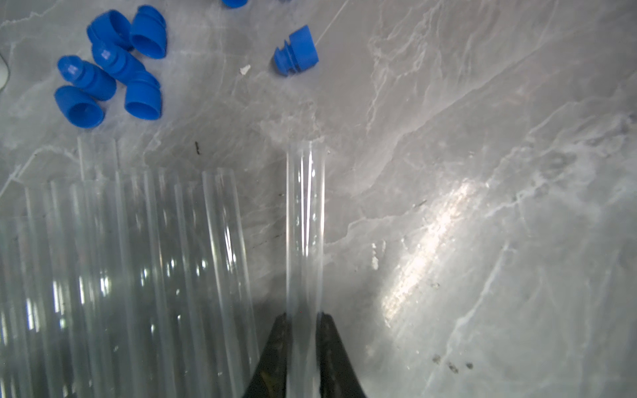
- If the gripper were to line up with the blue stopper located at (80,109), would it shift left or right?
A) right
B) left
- B
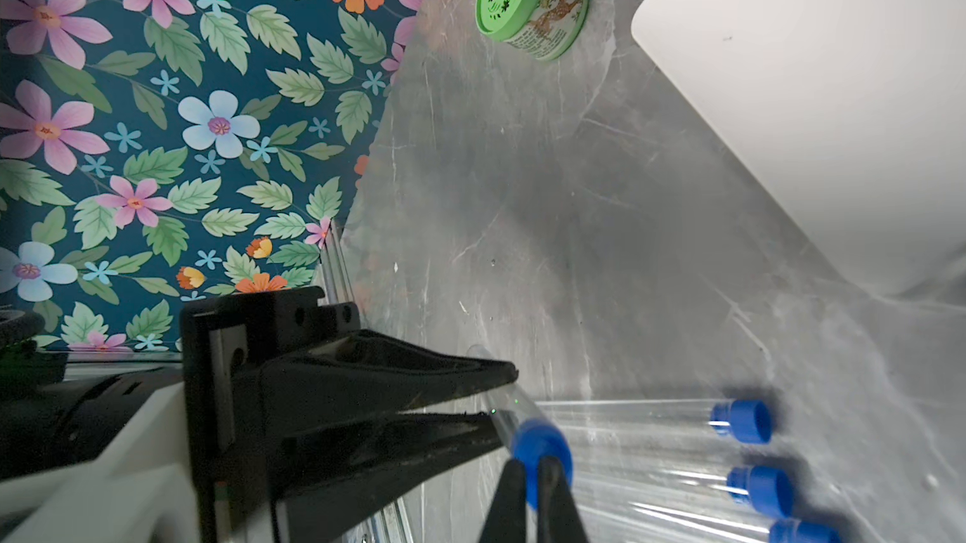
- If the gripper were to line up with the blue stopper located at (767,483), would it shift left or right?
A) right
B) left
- A
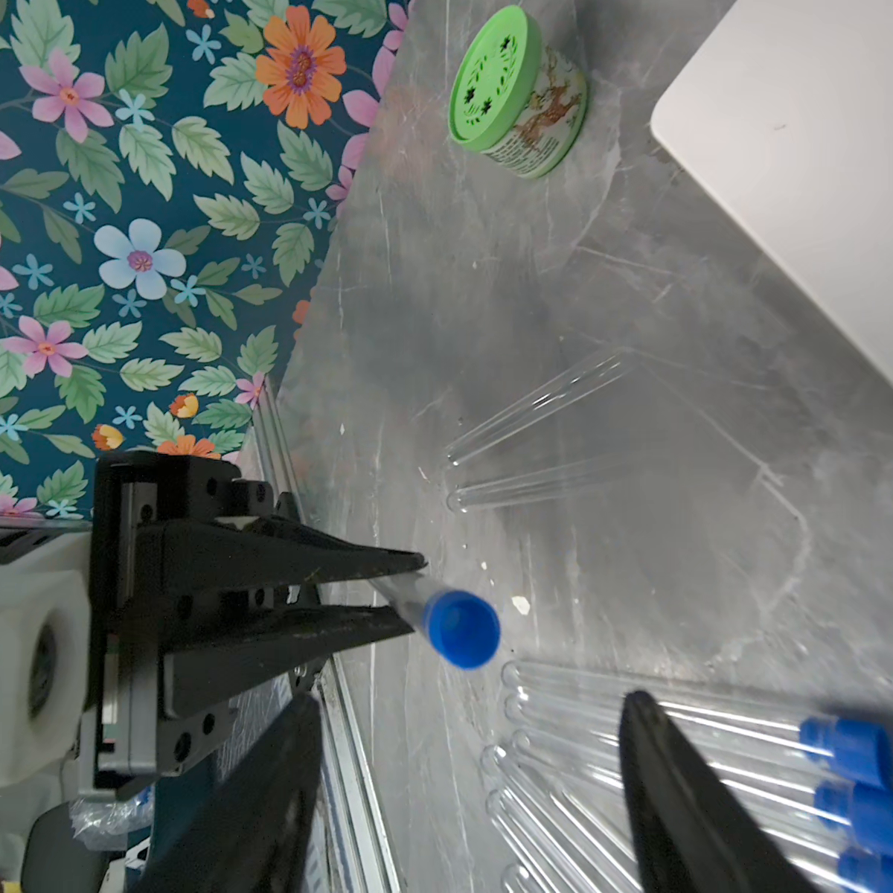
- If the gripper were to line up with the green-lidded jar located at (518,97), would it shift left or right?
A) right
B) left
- A
